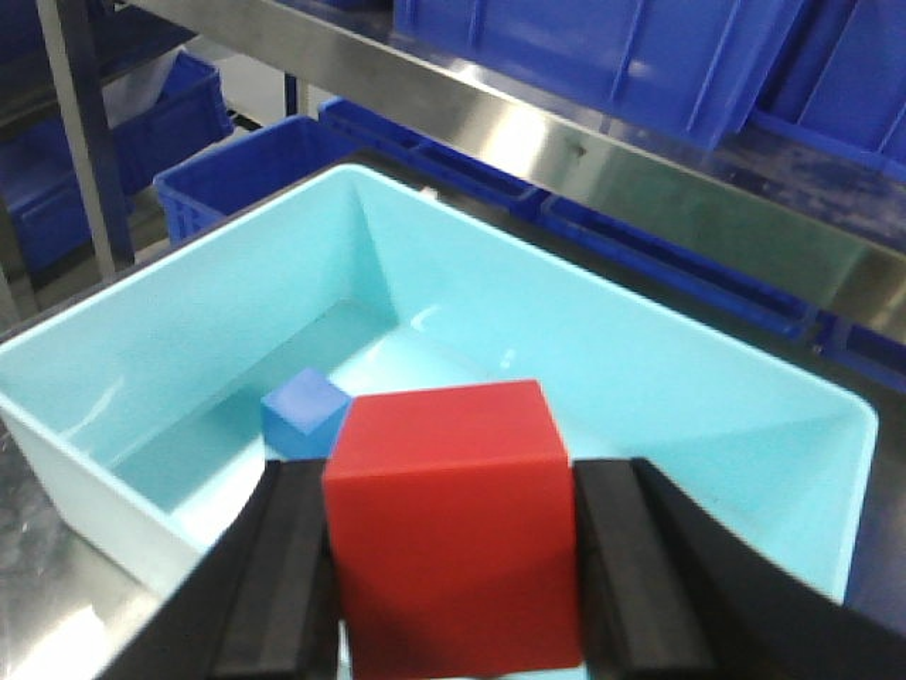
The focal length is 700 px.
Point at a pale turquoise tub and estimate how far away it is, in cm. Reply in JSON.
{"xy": [85, 427], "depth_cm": 33.1}
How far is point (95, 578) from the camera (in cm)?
31.6
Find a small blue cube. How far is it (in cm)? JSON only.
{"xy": [306, 411], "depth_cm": 36.4}
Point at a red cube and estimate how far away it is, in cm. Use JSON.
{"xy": [446, 454], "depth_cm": 9.7}
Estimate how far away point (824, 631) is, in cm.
6.6
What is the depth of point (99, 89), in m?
0.844
